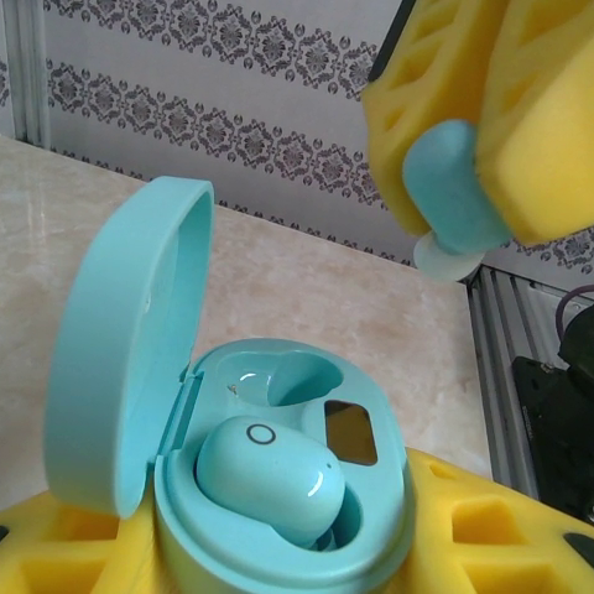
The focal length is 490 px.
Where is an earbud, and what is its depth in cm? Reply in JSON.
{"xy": [261, 469], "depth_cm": 7.0}
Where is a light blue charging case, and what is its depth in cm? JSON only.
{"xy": [124, 361], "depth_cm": 6.0}
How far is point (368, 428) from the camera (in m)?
0.090
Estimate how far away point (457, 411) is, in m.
0.456
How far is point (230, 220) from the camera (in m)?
0.656
